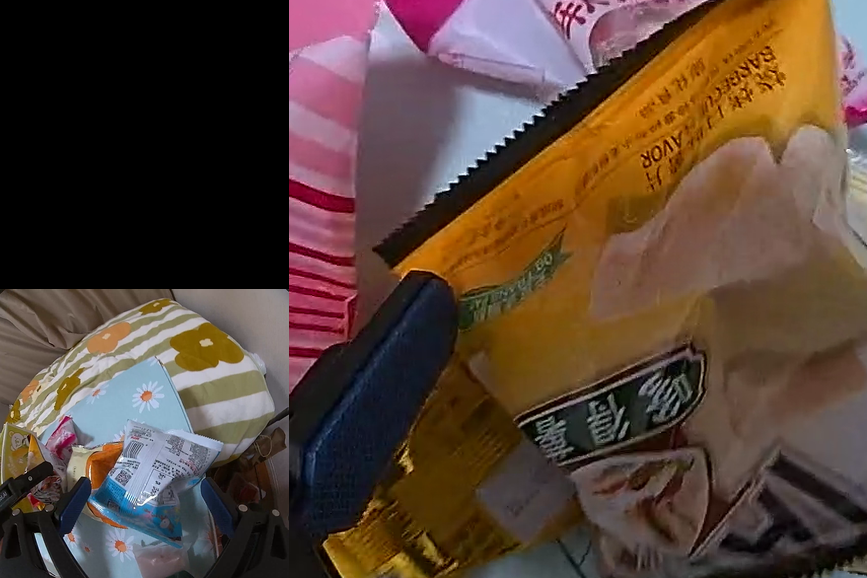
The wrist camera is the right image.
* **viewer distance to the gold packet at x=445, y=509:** 0.135 m
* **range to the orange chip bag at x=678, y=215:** 0.090 m
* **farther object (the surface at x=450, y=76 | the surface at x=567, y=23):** The surface at x=450, y=76
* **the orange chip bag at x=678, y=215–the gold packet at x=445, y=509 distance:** 0.090 m
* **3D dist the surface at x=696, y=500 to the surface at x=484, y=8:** 0.123 m
